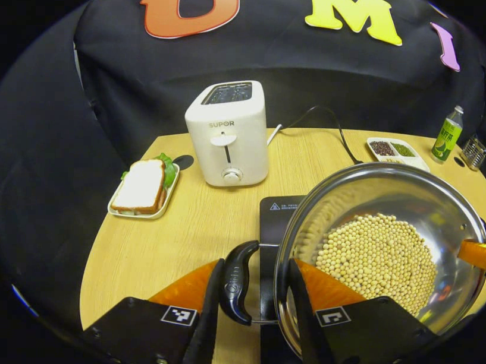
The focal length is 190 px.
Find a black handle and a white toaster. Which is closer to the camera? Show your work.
Black handle: pixel (233, 290), depth: about 11.0 cm
White toaster: pixel (225, 120), depth: about 24.3 cm
Depths: 11.0 < 24.3
Closer: black handle
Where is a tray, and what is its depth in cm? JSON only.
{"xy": [162, 210], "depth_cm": 29.2}
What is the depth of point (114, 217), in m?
0.291
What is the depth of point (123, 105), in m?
0.451
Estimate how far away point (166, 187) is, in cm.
32.8
